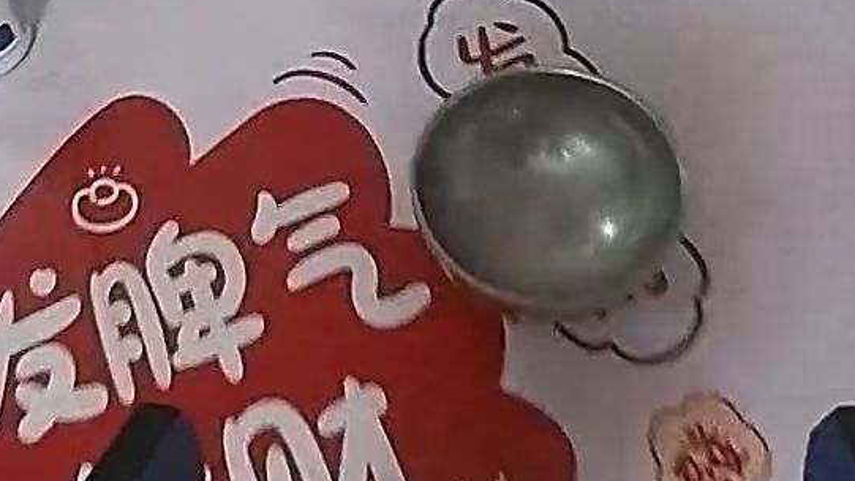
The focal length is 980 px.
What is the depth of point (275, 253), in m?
0.423
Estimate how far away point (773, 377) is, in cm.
40.0
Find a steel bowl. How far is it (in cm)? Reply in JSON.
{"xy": [547, 190], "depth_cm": 40.3}
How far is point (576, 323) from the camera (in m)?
0.411
